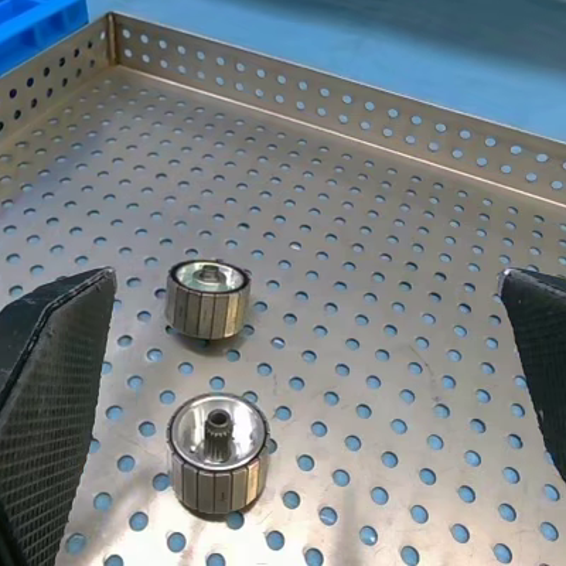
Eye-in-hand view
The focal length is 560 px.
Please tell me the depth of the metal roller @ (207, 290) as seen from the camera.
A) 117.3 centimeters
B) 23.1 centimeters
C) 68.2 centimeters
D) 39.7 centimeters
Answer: B) 23.1 centimeters
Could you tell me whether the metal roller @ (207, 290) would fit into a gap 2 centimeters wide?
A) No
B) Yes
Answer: A) No
